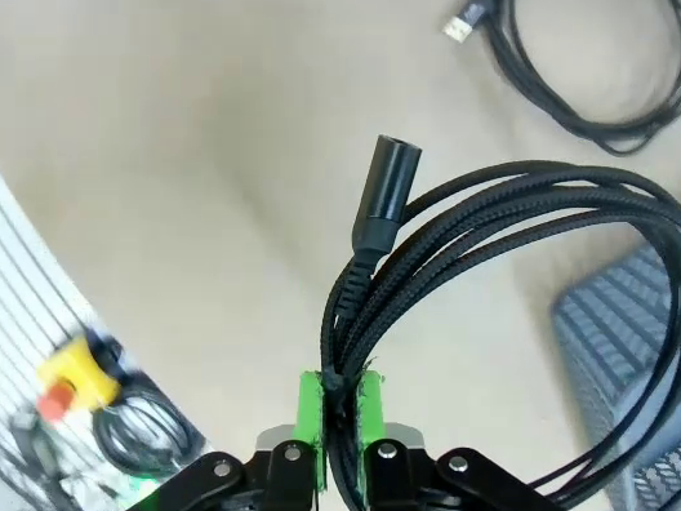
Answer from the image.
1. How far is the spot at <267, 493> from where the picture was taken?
~8.6 cm
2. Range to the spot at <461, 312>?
~33.0 cm
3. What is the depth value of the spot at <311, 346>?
~33.5 cm
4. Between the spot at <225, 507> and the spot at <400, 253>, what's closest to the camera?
The spot at <225, 507>
